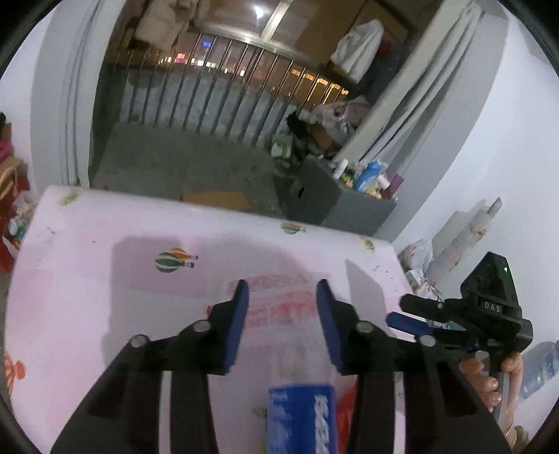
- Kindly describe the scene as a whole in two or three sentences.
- Black gripper parts extend over a pale surface with a patterned edge, on which lie a crumpled, translucent pinkish-white item and a blue object with rows of openings. A black cordless power tool is visible at the right. Behind the surface are a row of dark vertical bars, assorted bottles and other clutter, and a large pale slanted form.
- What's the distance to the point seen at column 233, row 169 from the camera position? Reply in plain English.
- The point seen at column 233, row 169 sits about 1.70 meters away.
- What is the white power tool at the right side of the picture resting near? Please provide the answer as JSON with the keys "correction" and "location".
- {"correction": "The power tool is black, not white.", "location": "It is near the right-hand edge of the pale surface."}
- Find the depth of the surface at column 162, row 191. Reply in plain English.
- It's about 1.17 meters away.
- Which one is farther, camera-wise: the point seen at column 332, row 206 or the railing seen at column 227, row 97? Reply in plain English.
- The railing is the farther one.
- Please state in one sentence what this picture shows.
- The picture shows a black robotic gripper above a pale surface bearing a folded, light-coloured translucent item and a blue slotted object, with a cluttered room beyond.
